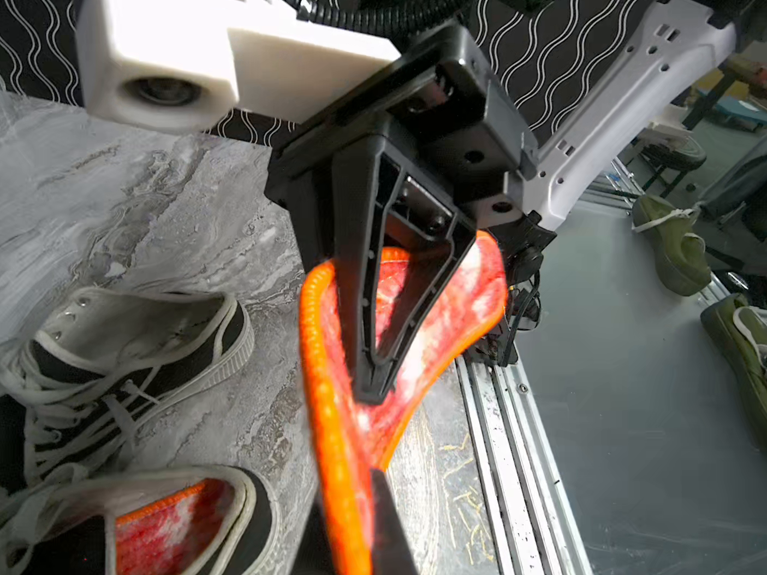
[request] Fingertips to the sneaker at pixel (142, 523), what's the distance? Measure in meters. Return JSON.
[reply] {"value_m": 0.236}
